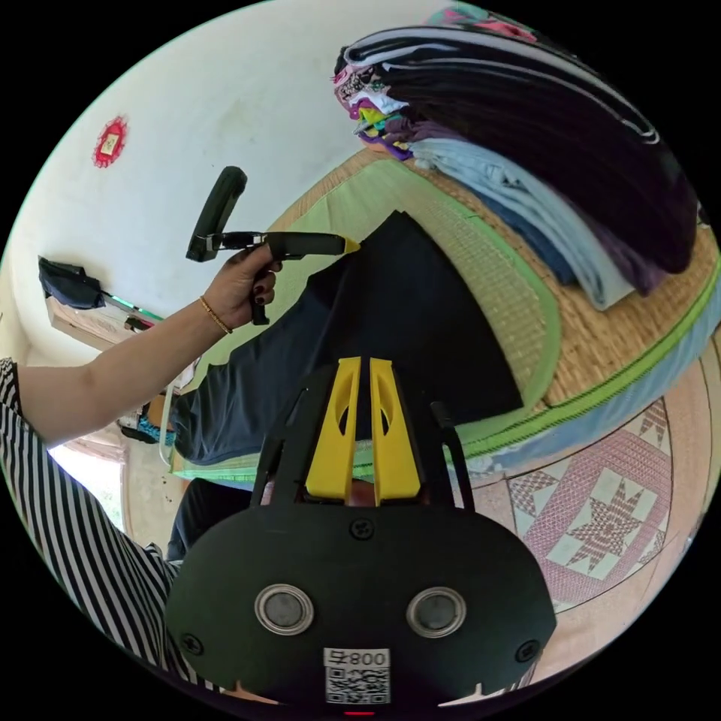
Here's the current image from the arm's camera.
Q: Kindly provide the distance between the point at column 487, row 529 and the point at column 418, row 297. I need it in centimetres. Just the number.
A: 17.7
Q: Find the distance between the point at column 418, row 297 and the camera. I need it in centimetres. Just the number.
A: 18.1
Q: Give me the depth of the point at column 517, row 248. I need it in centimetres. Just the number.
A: 14.0
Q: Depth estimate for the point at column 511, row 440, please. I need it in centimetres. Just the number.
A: 10.8
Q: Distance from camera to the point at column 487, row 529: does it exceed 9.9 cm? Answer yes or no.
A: no
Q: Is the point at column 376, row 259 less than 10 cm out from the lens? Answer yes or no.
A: no
